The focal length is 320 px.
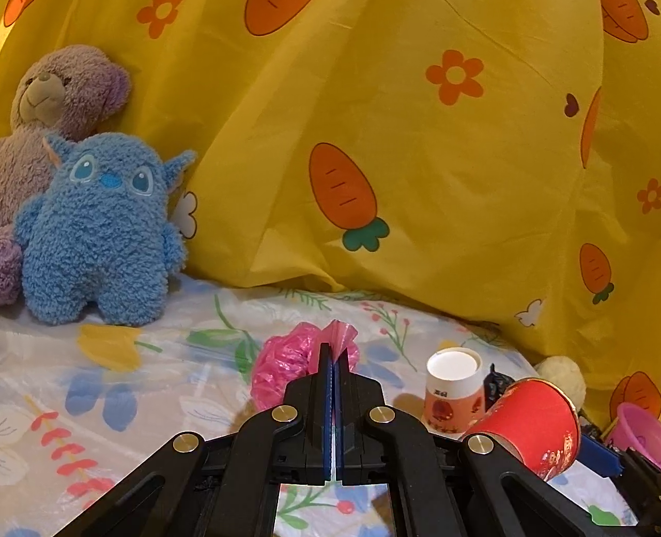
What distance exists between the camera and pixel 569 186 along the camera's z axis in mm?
318

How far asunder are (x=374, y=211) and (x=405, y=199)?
1.86 inches

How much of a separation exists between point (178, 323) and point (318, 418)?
274 mm

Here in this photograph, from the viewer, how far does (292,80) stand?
0.255 metres

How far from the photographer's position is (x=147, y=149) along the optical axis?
0.918 feet

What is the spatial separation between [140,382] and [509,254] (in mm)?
457

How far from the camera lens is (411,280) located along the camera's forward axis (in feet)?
1.491

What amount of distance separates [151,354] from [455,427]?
0.935 feet

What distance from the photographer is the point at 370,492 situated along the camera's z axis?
0.677 ft

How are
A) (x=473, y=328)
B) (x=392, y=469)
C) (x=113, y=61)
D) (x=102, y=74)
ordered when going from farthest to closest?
(x=473, y=328) > (x=113, y=61) > (x=102, y=74) > (x=392, y=469)

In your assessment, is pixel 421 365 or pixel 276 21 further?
pixel 421 365

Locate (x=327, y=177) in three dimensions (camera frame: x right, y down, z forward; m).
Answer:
(-0.004, -0.120, 0.402)

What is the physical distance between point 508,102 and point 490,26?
0.120 m

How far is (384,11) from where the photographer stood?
0.295 m

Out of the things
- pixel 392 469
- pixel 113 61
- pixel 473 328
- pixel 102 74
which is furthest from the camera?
pixel 473 328

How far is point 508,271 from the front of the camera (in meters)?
0.400

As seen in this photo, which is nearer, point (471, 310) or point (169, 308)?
point (169, 308)

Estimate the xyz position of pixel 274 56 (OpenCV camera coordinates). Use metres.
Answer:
(-0.054, -0.206, 0.252)

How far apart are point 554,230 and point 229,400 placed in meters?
0.443

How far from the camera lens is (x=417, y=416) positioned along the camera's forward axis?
30.6 cm

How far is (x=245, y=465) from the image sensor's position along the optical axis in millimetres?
59

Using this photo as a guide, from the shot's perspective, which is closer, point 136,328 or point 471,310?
point 136,328

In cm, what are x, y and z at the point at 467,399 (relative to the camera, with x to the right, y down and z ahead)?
(12.0, 11.3, 23.9)
